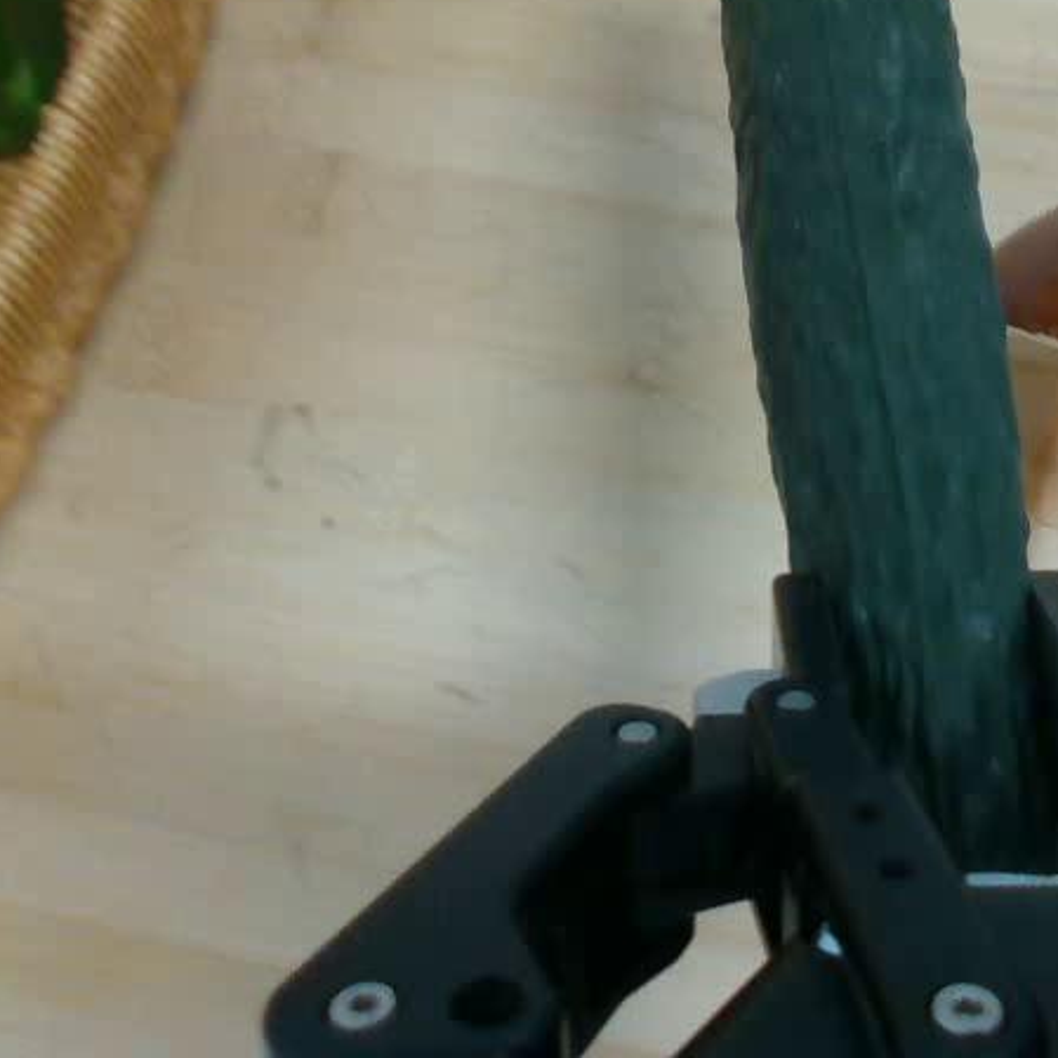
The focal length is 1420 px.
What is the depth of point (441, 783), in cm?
31.1
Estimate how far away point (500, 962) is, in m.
0.11
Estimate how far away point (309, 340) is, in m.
0.34
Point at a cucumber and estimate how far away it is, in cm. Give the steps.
Pixel: (877, 328)
Edge pixels: (766, 412), (1007, 382)
Apparent size = √((1007 - 766)² + (412 - 382)²) = 243 px
Actual size ≈ 3.2 cm
Distance from the camera = focal length · actual size / apparent size = 1420 · 3.2 / 243 = 18.7 cm
